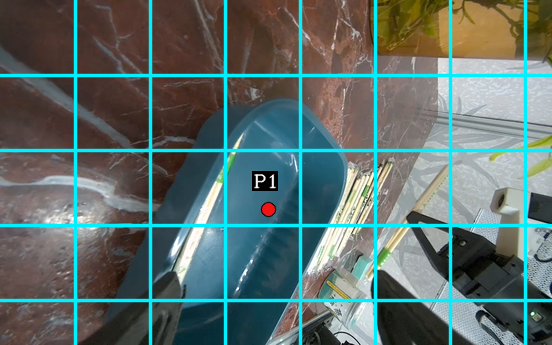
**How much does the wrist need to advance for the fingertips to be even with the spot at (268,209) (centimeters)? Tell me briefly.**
Estimated 13 cm.

